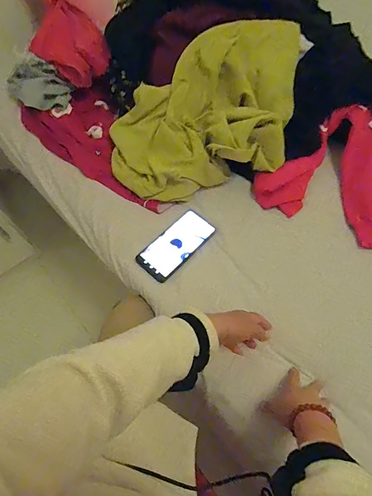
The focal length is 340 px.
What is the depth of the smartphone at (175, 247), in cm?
67.8
